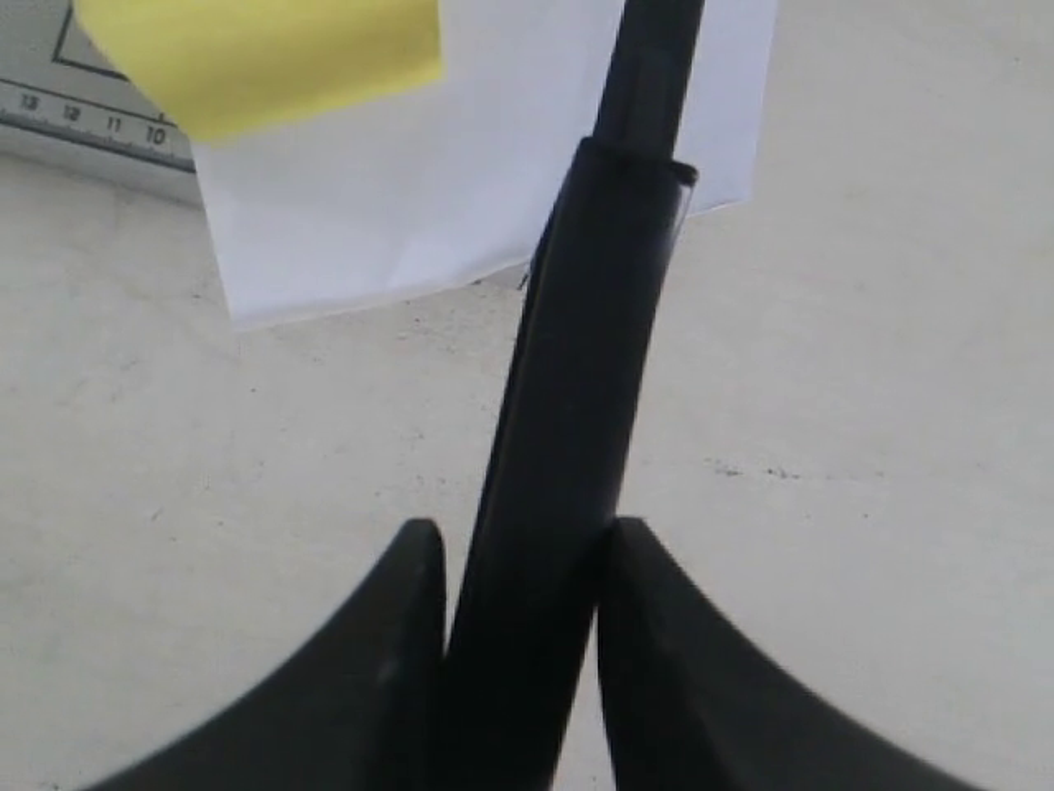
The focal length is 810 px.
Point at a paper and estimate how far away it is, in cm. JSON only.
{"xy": [233, 66], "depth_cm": 16.2}
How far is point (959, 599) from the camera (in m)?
0.235
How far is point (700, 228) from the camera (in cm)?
23.9
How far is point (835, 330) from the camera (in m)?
0.239
